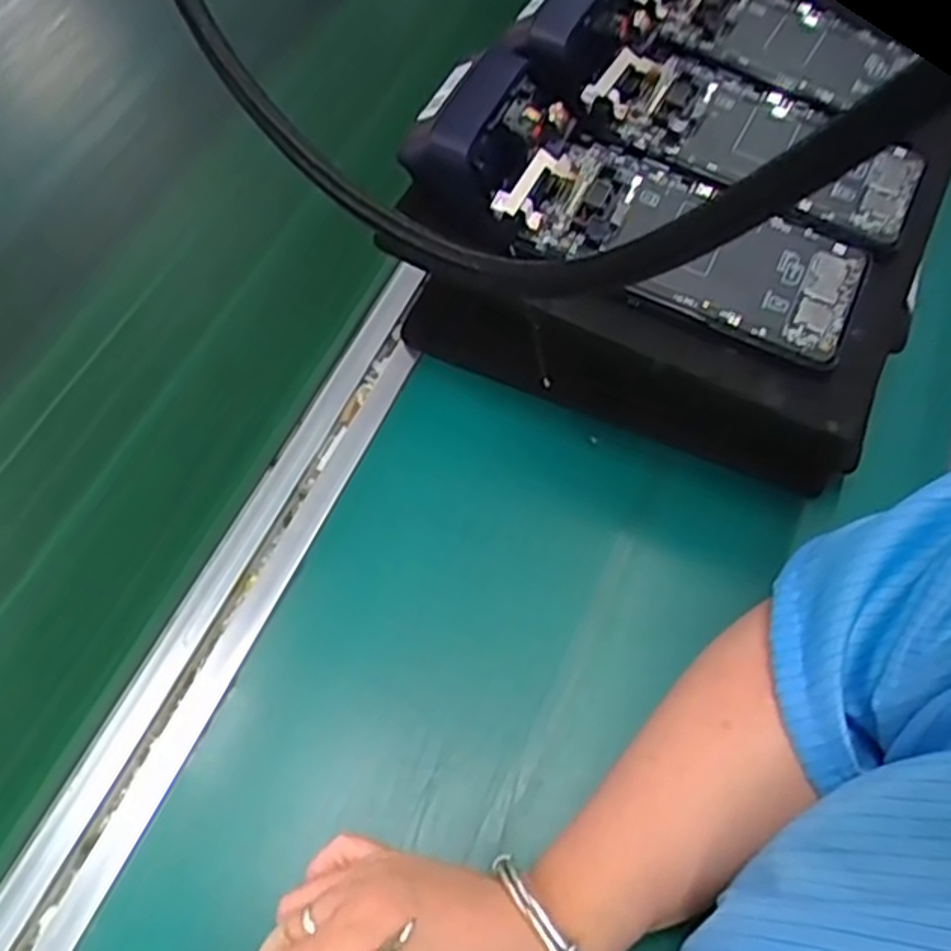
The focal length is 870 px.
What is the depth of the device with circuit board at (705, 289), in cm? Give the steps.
Edge pixels: (430, 97), (842, 331)
True size ≈ 22.8 cm
Apparent size = √((842 − 430)² + (331 − 97)²) = 474 px
Depth = focal length × true size / apparent size = 870 × 22.8 / 474 = 41.8 cm
